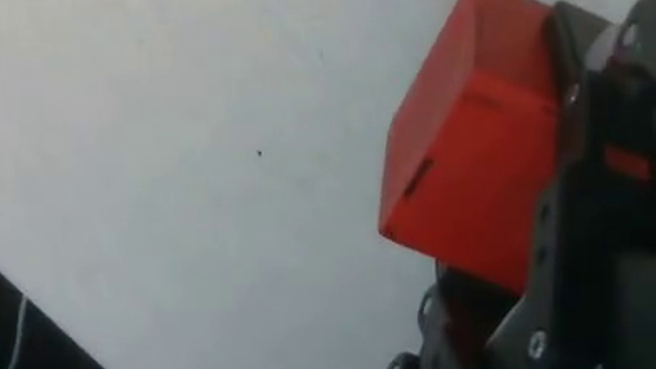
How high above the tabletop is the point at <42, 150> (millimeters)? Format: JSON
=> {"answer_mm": 0}
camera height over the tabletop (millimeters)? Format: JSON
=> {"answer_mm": 334}
